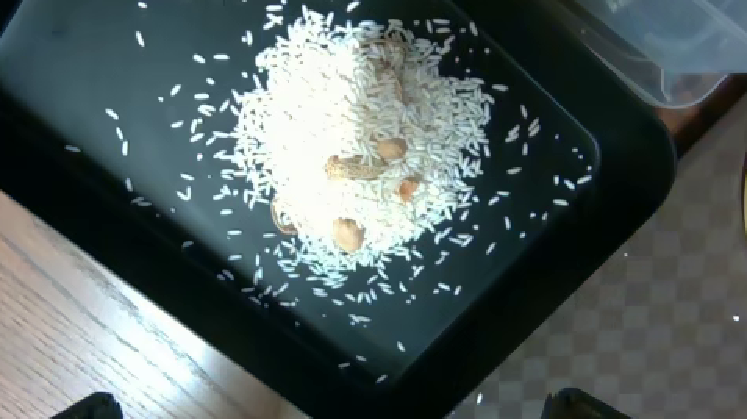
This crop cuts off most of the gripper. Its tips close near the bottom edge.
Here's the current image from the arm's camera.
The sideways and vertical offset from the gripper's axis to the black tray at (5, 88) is 15 cm left and 3 cm up.
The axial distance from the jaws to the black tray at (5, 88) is 17 cm.
